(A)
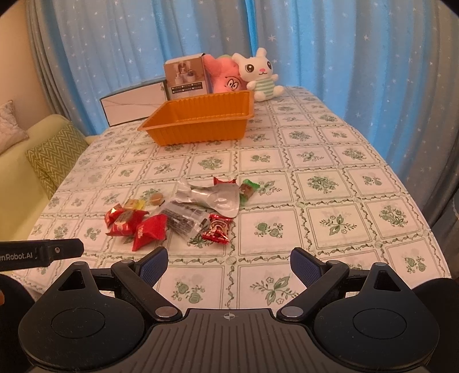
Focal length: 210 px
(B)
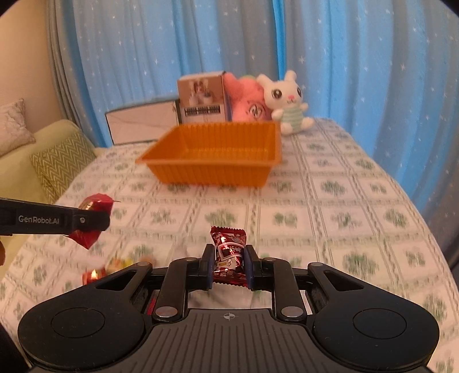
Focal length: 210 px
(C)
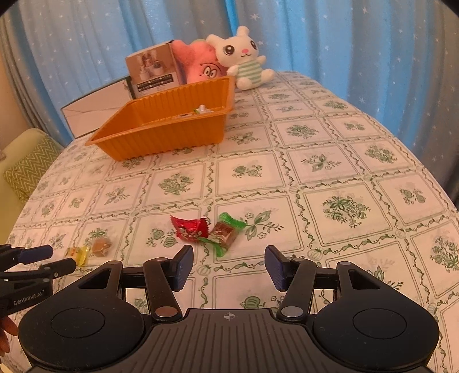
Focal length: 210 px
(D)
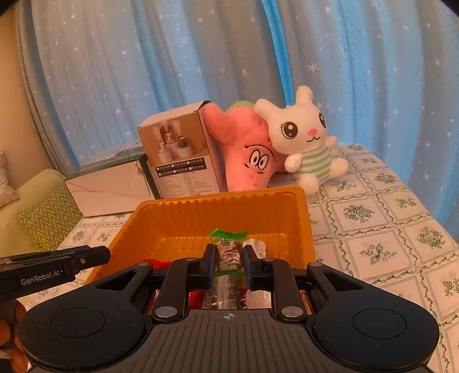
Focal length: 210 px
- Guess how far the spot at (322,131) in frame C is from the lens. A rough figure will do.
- around 324 millimeters
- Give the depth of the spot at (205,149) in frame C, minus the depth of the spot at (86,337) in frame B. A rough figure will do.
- 302 millimeters
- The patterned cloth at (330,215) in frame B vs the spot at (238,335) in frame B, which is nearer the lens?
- the spot at (238,335) in frame B
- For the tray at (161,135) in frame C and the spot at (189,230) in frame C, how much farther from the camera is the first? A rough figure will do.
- around 116 millimeters
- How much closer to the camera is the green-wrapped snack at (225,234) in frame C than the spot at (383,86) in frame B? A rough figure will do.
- 383 millimeters
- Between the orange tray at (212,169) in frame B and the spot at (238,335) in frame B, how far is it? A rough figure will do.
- around 338 millimeters
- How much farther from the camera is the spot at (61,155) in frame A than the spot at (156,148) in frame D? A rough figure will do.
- 610 millimeters
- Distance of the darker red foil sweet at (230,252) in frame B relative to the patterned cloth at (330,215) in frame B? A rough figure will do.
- around 246 millimeters
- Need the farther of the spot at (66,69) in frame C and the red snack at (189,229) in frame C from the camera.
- the spot at (66,69) in frame C
